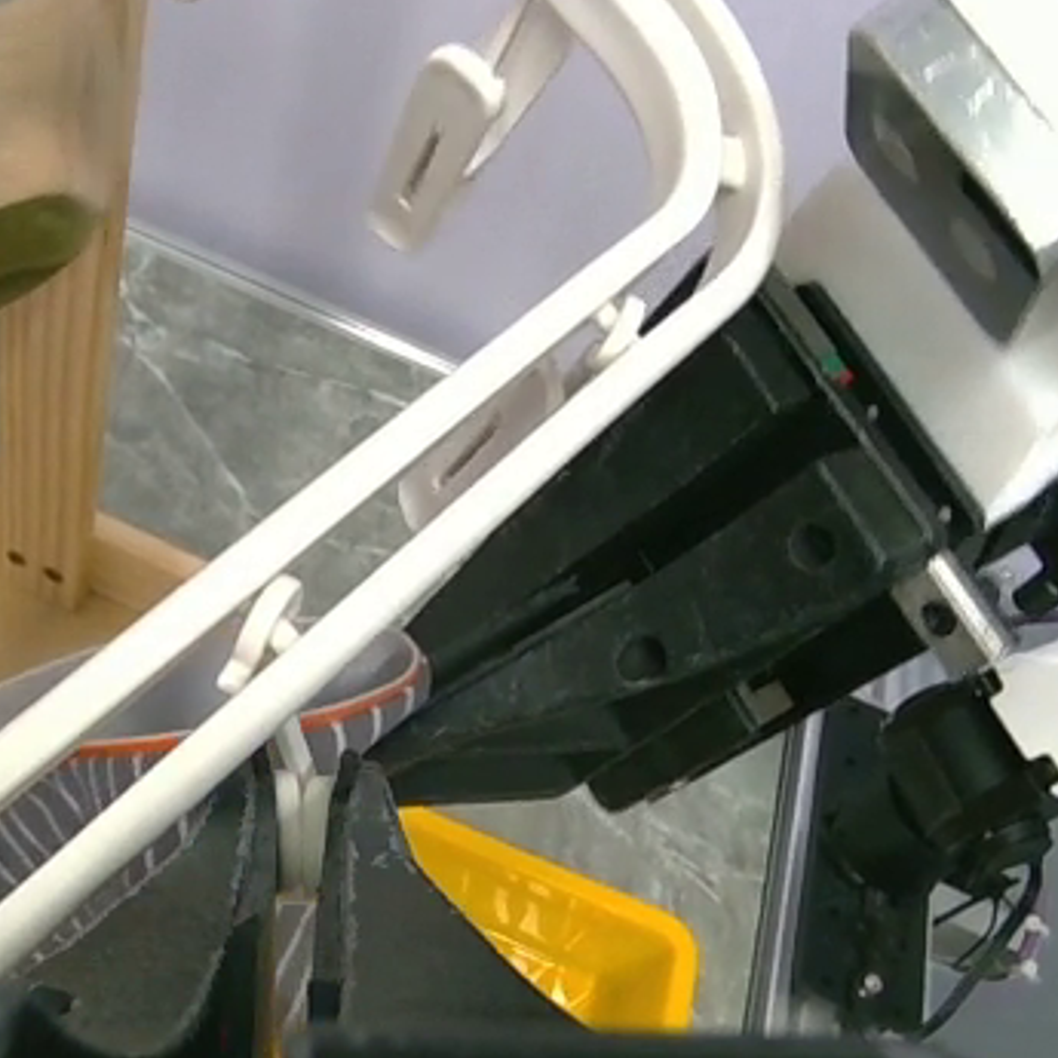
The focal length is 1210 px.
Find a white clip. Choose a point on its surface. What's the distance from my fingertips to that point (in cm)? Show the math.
Where the fingertips would meet: at (321, 785), depth ≈ 14.9 cm
White clip: at (473, 96), depth ≈ 20.0 cm
Ahead = object depth − fingertip depth = 20.0 − 14.9 = 5.1 cm
Right of the fingertips ≈ 2.3 cm
Down from the fingertips ≈ -10.9 cm
Distance = √(ahead² + right² + down²) = √(5.1² + 2.3² + (-10.9)²) = 12.3 cm
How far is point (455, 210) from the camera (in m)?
0.780
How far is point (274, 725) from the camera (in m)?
0.139
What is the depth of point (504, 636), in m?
0.209
